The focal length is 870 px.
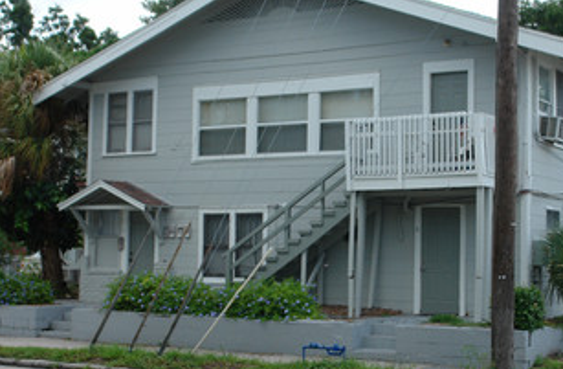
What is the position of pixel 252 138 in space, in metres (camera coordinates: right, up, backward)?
(-0.62, 0.98, -18.79)

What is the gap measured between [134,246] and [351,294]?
616cm

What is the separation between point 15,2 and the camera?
49.7 m

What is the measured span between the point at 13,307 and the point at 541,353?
10843mm

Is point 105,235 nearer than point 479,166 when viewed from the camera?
No

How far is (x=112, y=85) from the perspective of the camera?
68.7ft

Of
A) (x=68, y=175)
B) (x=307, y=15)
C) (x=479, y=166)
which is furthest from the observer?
(x=68, y=175)

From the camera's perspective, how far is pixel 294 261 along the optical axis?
18131 mm

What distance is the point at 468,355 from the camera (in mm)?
13490

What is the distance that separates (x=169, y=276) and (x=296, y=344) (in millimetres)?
4482

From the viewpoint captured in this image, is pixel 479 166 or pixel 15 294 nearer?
pixel 479 166

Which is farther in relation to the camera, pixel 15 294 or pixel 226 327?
pixel 15 294

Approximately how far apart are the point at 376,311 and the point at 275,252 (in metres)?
2.32

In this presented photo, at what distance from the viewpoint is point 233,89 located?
754 inches

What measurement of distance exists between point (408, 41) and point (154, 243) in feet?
23.5

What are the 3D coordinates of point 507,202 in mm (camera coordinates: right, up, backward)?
(2866, -233, -10902)

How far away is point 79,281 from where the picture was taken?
2089 cm

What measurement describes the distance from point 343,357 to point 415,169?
12.0 feet

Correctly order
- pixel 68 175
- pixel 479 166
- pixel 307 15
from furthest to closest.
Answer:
1. pixel 68 175
2. pixel 307 15
3. pixel 479 166

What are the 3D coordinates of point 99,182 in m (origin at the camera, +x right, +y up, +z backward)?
(-3.93, 0.04, -19.30)

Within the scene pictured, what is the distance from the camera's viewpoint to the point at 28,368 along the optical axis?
566 inches

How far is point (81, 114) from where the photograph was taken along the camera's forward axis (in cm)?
2200

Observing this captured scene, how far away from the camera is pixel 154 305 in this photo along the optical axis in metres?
16.4
